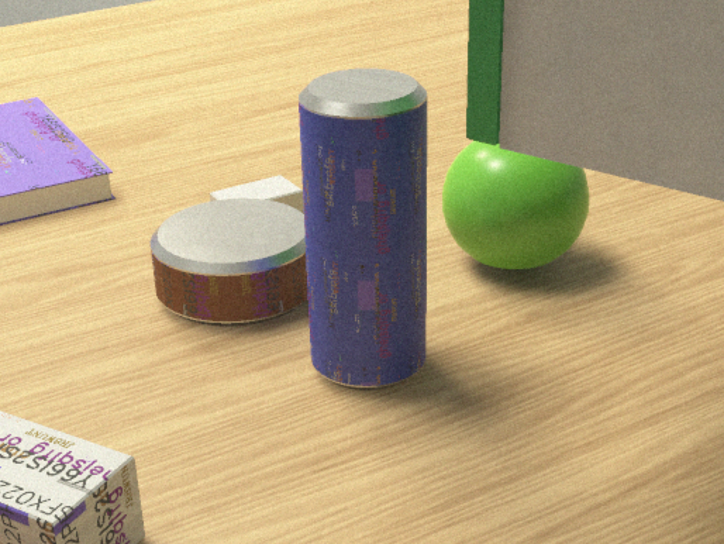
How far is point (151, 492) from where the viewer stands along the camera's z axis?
18.52 inches

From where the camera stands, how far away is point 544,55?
1.255 feet

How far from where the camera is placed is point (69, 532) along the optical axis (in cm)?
40.3

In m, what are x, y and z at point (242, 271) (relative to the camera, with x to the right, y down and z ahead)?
(-0.057, 0.000, 0.571)

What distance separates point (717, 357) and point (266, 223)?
22.8 cm

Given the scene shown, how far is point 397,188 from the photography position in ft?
1.603

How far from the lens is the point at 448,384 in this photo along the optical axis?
0.537 metres

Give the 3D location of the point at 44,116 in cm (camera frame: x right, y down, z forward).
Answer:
(-21.8, -10.7, 81.5)

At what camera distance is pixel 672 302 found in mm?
600

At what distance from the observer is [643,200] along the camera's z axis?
27.94 inches

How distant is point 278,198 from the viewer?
2.260ft
